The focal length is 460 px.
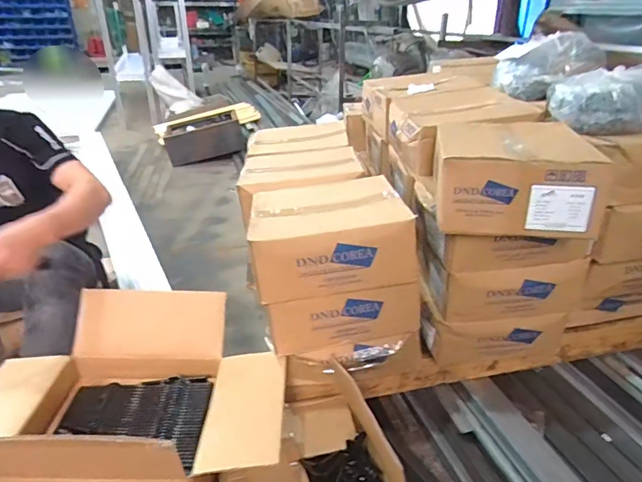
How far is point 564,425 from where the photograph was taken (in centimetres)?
103.2

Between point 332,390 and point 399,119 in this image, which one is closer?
point 332,390

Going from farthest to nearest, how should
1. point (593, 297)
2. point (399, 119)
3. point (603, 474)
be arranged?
point (399, 119) → point (593, 297) → point (603, 474)

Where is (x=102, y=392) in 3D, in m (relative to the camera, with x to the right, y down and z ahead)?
(-0.417, 0.290, 0.888)

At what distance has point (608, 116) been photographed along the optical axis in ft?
3.052

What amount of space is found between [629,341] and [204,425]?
108.2 cm

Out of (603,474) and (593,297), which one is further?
(593,297)

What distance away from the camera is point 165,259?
190.7 cm

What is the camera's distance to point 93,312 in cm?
98.4

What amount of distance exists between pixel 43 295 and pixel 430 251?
2.802 ft

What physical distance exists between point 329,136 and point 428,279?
22.36 inches

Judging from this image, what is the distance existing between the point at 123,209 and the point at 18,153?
718mm

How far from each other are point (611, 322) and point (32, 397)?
1296mm

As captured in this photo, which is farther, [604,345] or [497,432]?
[604,345]

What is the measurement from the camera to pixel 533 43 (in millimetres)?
1235

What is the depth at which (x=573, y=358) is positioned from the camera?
1.149 m

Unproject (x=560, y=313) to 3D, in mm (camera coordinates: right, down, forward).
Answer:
(553, 168, 1043)

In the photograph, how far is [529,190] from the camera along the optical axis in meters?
0.773

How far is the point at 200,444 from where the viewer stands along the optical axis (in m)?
0.795

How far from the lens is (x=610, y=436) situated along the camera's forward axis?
99.5 cm

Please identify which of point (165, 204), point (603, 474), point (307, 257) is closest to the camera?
point (307, 257)

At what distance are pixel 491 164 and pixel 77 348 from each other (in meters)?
0.894

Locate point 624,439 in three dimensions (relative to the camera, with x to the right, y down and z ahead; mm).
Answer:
(663, 433, 983)
